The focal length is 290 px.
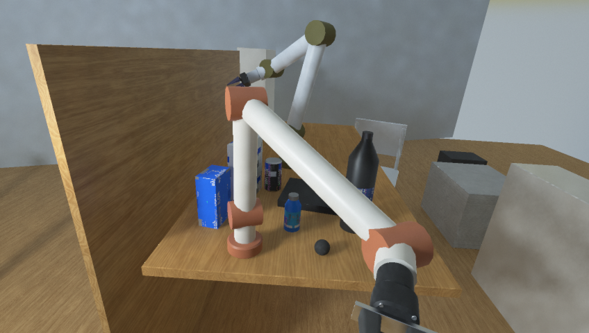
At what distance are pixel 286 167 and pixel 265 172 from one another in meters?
0.251

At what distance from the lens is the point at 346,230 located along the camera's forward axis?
0.888 m

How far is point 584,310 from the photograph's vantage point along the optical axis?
3.911ft

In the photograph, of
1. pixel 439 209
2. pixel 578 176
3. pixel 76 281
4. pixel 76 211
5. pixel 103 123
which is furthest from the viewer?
pixel 439 209

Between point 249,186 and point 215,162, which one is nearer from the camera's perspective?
point 249,186

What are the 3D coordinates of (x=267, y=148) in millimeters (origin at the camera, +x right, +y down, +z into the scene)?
(-153, -99, 1591)

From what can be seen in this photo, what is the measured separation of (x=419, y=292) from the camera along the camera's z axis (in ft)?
2.292

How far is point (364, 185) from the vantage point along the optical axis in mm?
818

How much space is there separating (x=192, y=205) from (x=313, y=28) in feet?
2.575

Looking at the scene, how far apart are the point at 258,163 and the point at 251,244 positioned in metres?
0.372

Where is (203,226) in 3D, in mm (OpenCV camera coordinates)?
(-275, 183, 868)

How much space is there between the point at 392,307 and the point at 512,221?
174.2cm

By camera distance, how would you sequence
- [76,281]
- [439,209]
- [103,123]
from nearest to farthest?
[103,123]
[76,281]
[439,209]

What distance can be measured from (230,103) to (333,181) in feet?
0.880

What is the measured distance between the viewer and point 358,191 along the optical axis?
476 mm

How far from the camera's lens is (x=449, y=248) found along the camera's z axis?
221.3 centimetres

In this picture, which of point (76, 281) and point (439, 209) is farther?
point (439, 209)

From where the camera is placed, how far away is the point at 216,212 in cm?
83.8

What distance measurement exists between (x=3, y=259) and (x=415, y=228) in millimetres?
2536

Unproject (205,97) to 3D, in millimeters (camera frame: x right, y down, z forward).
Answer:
(-440, -340, 1407)

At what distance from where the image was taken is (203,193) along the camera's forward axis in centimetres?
82.5

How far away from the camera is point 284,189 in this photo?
1071 millimetres

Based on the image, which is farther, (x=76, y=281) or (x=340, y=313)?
(x=76, y=281)
